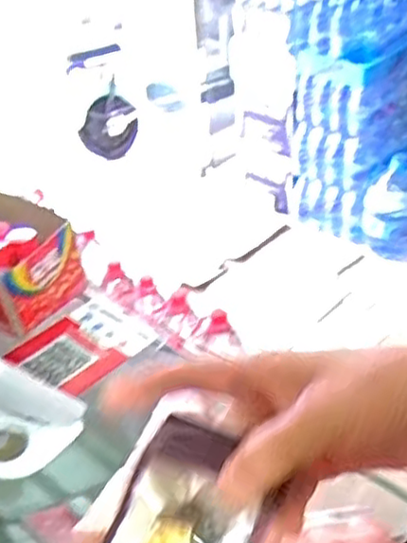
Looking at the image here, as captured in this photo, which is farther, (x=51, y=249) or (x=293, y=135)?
(x=293, y=135)

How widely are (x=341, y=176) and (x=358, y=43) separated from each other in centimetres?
48.7

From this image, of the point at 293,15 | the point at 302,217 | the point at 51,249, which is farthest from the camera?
the point at 302,217

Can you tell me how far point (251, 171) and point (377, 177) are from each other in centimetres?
52.4

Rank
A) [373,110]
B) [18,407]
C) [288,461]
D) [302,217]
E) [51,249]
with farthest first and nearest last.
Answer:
[302,217], [373,110], [51,249], [18,407], [288,461]

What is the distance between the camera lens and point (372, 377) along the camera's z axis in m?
0.297

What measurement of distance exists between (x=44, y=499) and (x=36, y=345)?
0.272 metres

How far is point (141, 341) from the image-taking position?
2.481 ft

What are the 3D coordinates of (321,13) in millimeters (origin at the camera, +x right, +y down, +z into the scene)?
(378, -823, 2284)

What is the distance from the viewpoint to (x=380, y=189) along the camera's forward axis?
2733 millimetres

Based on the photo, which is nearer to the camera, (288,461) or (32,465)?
(288,461)

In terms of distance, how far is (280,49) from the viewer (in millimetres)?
2420

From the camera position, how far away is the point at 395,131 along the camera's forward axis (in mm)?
2753

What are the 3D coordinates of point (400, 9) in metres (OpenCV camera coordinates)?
(0.667, -0.880, 2.409)

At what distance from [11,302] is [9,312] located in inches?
0.68

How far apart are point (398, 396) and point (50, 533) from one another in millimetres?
646

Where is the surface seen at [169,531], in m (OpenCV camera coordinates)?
(-0.015, 0.118, 0.304)

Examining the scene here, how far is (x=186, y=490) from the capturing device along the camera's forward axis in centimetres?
32.9

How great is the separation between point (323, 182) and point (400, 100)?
1.439 ft

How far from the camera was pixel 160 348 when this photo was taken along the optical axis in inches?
29.22

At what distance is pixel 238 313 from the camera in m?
2.431

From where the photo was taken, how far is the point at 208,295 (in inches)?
95.15
